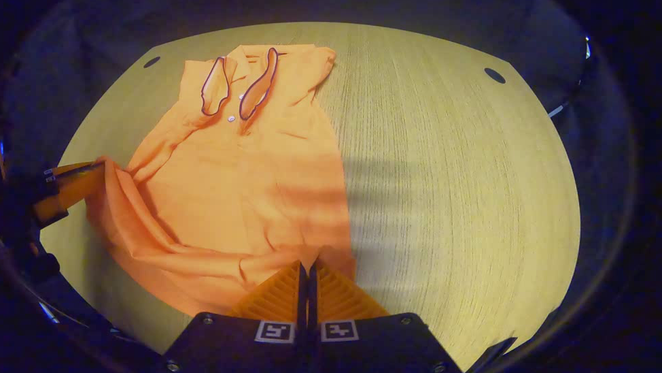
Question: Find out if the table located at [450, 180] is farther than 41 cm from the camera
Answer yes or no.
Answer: no

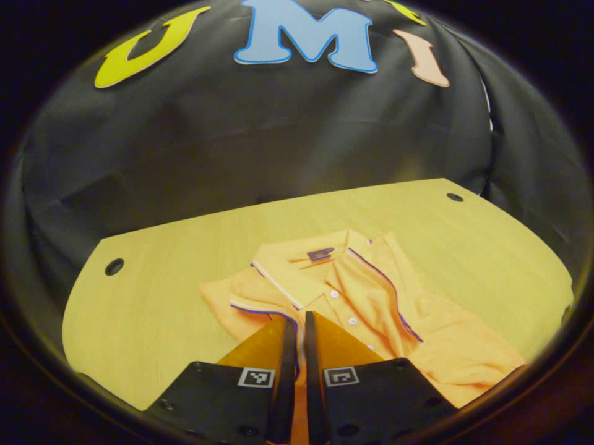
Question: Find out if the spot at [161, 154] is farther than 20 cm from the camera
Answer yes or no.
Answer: yes

